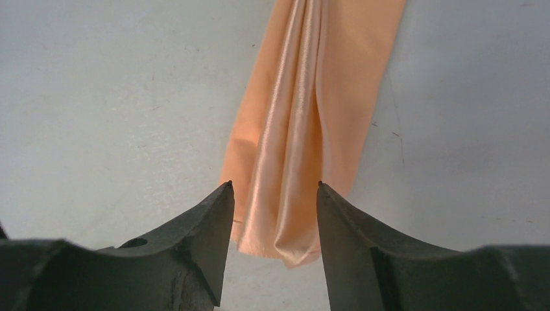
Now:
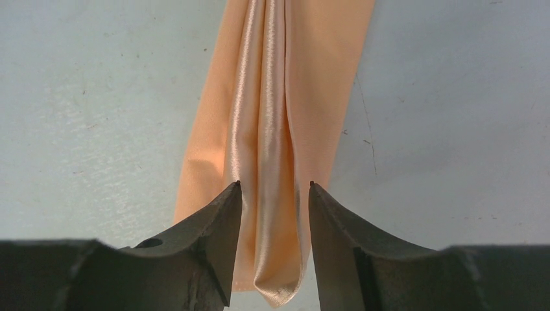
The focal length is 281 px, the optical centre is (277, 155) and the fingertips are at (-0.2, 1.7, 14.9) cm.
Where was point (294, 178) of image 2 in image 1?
[323, 161]
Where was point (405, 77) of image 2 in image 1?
[434, 74]
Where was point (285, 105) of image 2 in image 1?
[314, 95]
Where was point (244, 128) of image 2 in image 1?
[278, 115]
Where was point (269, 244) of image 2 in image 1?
[291, 211]
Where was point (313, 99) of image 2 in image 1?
[346, 91]
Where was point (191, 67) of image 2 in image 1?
[240, 59]
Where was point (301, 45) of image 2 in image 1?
[337, 43]
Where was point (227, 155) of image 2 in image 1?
[261, 139]
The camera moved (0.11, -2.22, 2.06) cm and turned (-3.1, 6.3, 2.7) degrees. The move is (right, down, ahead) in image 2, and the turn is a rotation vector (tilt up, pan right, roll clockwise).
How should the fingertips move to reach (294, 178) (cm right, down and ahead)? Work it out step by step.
In image 1: (323, 161)
Lens distortion: small
Corrected for the turn = (323, 161) rotated by (3.1, -6.3, -2.7) degrees = (292, 144)
Parallax in y = 144 - 178 = -34 px
Pixels from centre = 144 - 155 = -11 px
Depth = (focal length * move down - pixels from centre * move ahead) / parallax = (281 * (-2.22) - (-11) * 2.06) / (-34) = (-623.82 - (-22.66)) / (-34) = -601.16 / (-34) = 17.7 cm
Right of the camera = (x - centre x) * depth / focal length = (294 - 277) * 17.7 / 281 = 1.1 cm
Down from the camera = (y - centre y) * depth / focal length = (178 - 155) * 17.7 / 281 = 1.4 cm
Offset = (right, down, depth) - fingertips = (1.1, 1.4, 17.7) - (-0.2, 1.7, 14.9) = (1.3, -0.3, 2.8) cm
If I closed now, would that point be between the fingertips? no
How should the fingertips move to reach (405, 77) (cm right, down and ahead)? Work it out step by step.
In image 1: (434, 74)
Lens distortion: small
Corrected for the turn = (434, 74) rotated by (3.1, -6.3, -2.7) degrees = (394, 56)
Parallax in y = 56 - 77 = -21 px
Pixels from centre = 56 - 155 = -99 px
Depth = (focal length * move down - pixels from centre * move ahead) / parallax = (281 * (-2.22) - (-99) * 2.06) / (-21) = (-623.82 - (-203.94)) / (-21) = -419.88 / (-21) = 20.0 cm
Right of the camera = (x - centre x) * depth / focal length = (405 - 277) * 20.0 / 281 = 9.1 cm
Down from the camera = (y - centre y) * depth / focal length = (77 - 155) * 20.0 / 281 = -5.6 cm
Offset = (right, down, depth) - fingertips = (9.1, -5.6, 20.0) - (-0.2, 1.7, 14.9) = (9.3, -7.3, 5.1) cm
If I closed now, would that point be between the fingertips? no
